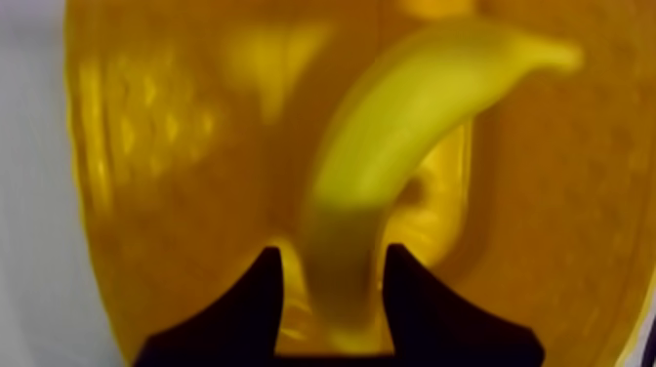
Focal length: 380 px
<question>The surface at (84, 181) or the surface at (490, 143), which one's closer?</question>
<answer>The surface at (490, 143) is nearer the lens.</answer>
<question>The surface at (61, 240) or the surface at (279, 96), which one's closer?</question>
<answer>The surface at (279, 96) is nearer the lens.</answer>
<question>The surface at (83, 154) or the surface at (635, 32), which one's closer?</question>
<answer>The surface at (635, 32) is nearer the lens.</answer>
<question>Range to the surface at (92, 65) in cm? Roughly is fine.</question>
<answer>Somewhere near 21 cm.</answer>
